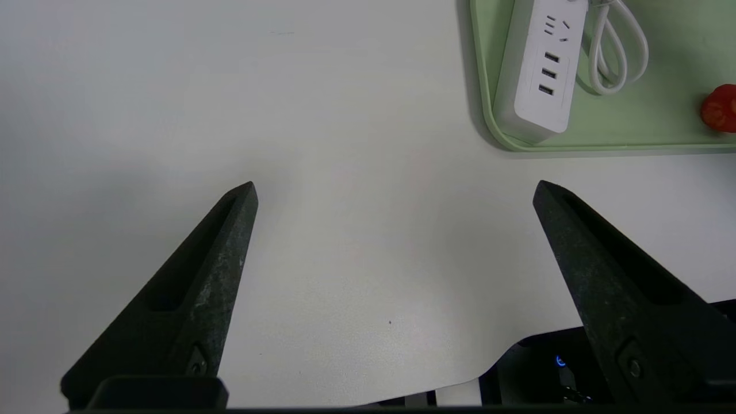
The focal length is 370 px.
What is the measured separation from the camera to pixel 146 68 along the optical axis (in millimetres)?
243

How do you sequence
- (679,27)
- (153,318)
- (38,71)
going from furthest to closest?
(679,27) > (38,71) > (153,318)

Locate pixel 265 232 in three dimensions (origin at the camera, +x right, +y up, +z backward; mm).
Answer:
(-66, -19, -250)

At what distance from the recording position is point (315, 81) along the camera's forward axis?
0.271m

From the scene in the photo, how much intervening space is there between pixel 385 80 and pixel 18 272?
26.5 cm

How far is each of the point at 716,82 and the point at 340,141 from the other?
1.287 feet

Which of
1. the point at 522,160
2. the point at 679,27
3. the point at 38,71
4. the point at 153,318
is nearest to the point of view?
the point at 153,318

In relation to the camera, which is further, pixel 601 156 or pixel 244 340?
pixel 601 156

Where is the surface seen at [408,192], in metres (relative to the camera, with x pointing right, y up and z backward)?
(0.033, 0.009, -0.278)

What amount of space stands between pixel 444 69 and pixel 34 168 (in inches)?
11.35

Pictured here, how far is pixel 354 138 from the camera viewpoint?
0.273 metres

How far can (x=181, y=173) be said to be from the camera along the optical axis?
0.241 m

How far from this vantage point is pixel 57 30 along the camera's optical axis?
23.3cm

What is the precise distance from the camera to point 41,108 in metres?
0.226

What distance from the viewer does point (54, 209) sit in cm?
22.1

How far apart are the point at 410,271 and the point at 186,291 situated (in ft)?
0.677

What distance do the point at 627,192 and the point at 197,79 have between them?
1.194 ft

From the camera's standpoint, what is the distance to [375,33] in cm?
28.8

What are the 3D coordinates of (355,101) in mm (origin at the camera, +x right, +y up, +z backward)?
(-7, 77, -277)

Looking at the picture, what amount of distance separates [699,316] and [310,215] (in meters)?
0.214

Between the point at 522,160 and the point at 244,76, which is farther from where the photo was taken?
the point at 522,160

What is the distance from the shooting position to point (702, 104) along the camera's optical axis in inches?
14.23

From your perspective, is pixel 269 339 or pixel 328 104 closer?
pixel 269 339
